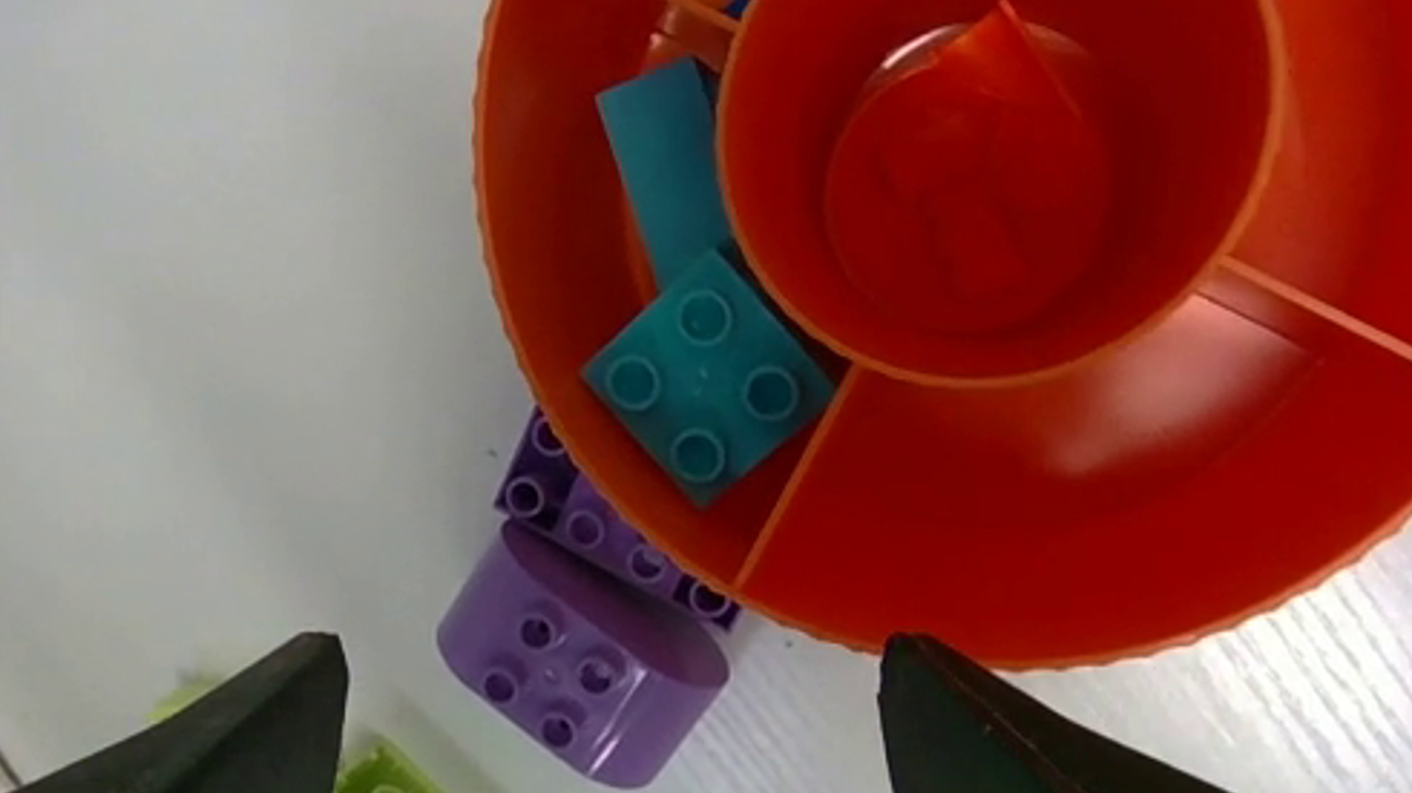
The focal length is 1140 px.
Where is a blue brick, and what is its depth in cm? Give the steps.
Position in the image: (708, 380)
Endpoints: (647, 308), (773, 453)
Span in pixels = √((773 − 647)² + (453 − 308)²) = 192 px
Physical span ≈ 3.1 cm
Depth = focal length × physical span ÷ span in pixels = 1140 × 3.1 ÷ 192 = 18.4 cm
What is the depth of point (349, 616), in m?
0.30
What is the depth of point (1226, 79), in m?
0.14
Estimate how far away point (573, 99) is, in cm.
19.0
